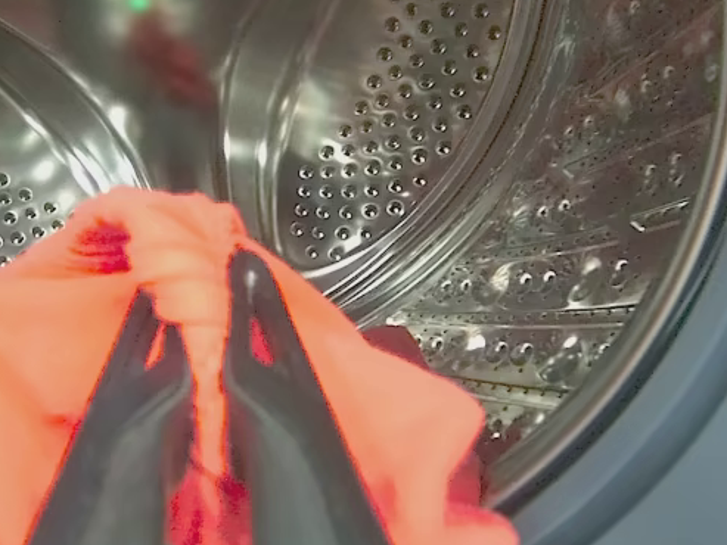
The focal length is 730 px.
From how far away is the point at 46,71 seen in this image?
39.7 centimetres

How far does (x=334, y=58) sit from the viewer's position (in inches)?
16.11

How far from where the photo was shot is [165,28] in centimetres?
39.4

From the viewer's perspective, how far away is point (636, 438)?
0.187m

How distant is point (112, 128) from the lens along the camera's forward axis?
0.420 metres

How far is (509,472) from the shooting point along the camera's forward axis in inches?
8.91
